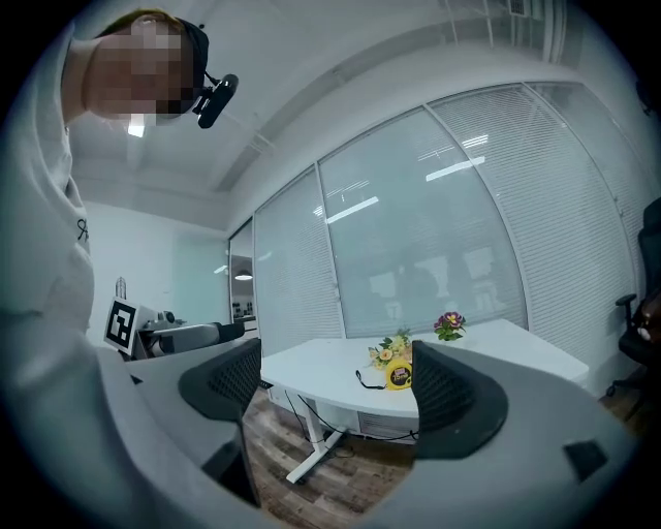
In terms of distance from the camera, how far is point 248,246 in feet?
6.774

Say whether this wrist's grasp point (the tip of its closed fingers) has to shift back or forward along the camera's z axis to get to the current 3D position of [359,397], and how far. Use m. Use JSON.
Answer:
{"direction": "forward", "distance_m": 0.226}

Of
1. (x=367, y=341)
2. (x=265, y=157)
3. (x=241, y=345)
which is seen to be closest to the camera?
(x=241, y=345)

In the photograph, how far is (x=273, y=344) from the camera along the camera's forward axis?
138.9 centimetres

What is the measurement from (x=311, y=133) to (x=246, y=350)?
203.0 cm

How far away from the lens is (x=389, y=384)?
333 mm

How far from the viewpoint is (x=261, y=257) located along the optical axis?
1634 millimetres

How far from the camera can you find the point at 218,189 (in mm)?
2371

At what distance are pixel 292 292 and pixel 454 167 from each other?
4.838ft

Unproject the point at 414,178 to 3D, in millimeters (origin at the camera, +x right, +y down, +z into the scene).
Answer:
(515, -554, 840)

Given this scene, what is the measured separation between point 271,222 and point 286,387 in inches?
61.76

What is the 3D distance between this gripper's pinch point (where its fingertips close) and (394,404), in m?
0.344

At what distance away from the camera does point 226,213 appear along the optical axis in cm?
243.3

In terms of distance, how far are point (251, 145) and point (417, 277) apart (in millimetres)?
2550

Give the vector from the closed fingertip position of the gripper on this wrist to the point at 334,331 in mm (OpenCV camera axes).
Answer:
(17, 398, 933)

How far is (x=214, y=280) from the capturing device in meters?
2.008

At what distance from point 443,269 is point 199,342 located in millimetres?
954

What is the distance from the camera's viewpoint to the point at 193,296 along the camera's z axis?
5.648 ft

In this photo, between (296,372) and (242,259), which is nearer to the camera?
(296,372)

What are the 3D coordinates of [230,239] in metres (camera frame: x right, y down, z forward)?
(-1.692, -0.453, 2.313)

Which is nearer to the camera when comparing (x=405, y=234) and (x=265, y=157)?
(x=405, y=234)

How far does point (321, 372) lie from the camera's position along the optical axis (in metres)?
0.520

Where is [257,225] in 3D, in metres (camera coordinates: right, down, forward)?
(-0.918, -0.498, 1.776)

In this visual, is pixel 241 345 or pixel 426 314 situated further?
pixel 426 314

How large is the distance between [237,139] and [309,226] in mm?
1879

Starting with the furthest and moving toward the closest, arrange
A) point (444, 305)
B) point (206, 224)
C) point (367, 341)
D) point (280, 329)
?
1. point (206, 224)
2. point (280, 329)
3. point (367, 341)
4. point (444, 305)

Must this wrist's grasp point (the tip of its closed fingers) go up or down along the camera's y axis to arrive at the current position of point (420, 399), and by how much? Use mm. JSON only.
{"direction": "down", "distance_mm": 25}
